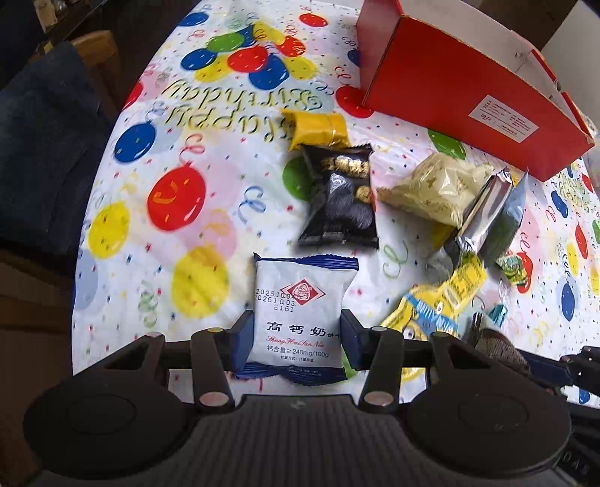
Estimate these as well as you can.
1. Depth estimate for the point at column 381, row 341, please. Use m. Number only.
0.097
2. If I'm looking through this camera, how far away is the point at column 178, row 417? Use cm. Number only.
5.0
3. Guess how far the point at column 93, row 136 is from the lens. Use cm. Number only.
32.1
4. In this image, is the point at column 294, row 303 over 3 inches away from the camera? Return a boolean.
True
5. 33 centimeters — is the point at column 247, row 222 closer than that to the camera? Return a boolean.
True
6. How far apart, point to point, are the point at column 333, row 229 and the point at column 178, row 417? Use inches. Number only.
5.7
